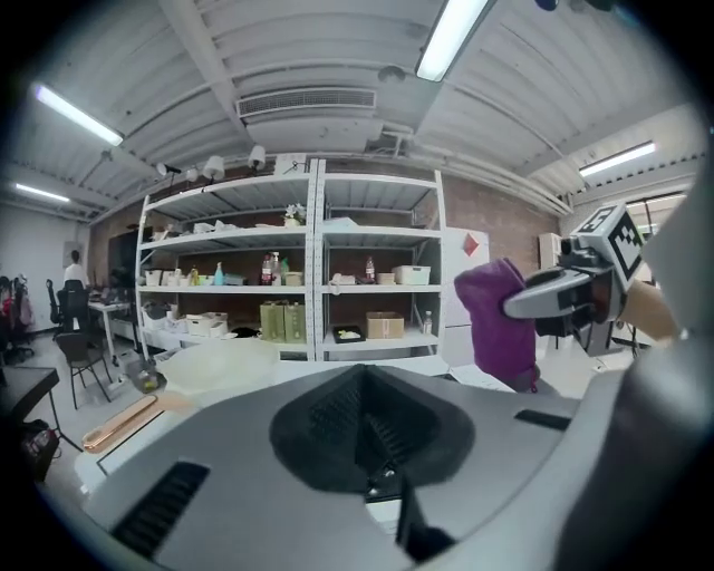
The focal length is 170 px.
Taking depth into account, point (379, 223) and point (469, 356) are 165.3 centimeters apart.
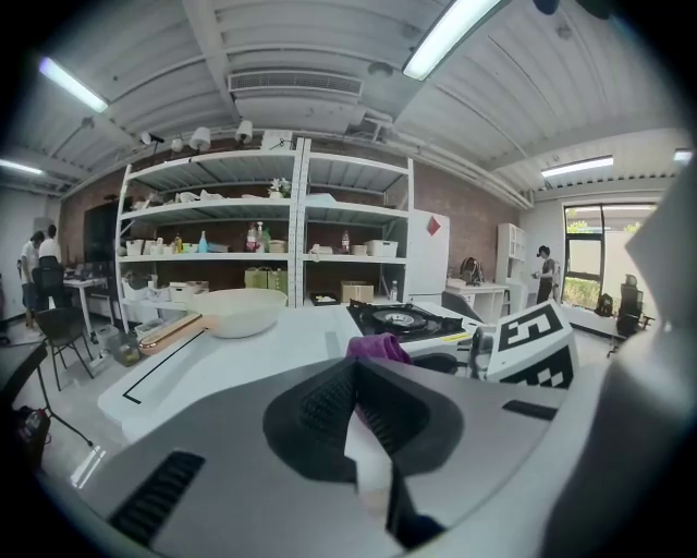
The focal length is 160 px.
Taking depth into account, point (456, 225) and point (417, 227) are 146.3 centimeters apart.
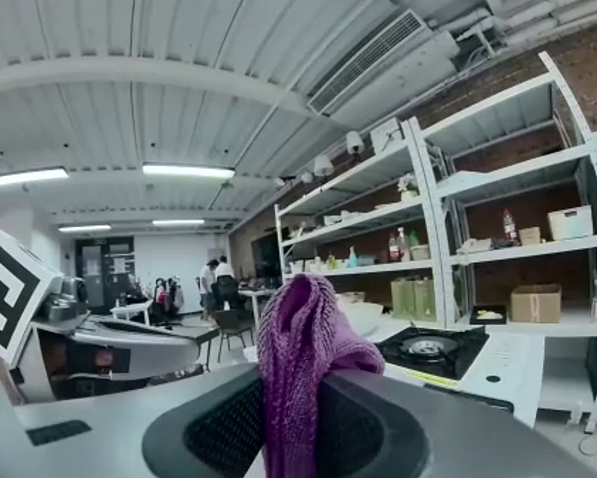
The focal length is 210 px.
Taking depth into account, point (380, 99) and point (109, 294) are 723.6 centimeters apart.
